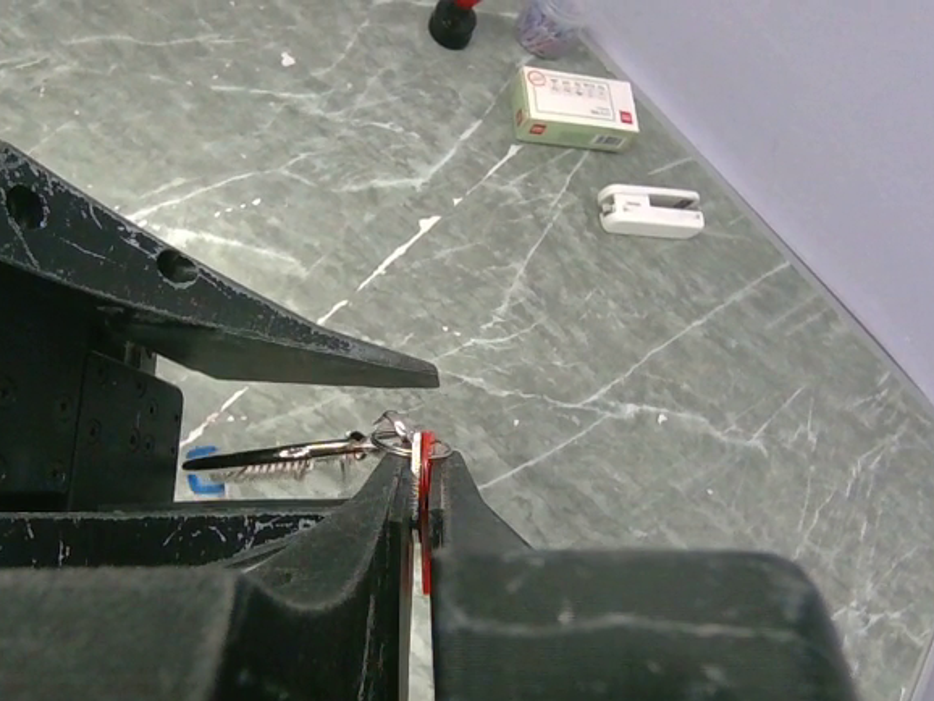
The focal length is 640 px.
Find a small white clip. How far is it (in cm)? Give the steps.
Pixel: (643, 210)
Edge pixels: (649, 236), (653, 188)
Apparent span = √((653 − 649)² + (236 − 188)²) = 48 px
Actual span ≈ 4.4 cm
Distance from the camera = focal length × actual span ÷ apparent span = 640 × 4.4 ÷ 48 = 58.7 cm
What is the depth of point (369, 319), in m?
0.488
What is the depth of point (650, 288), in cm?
58.7
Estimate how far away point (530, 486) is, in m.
0.497
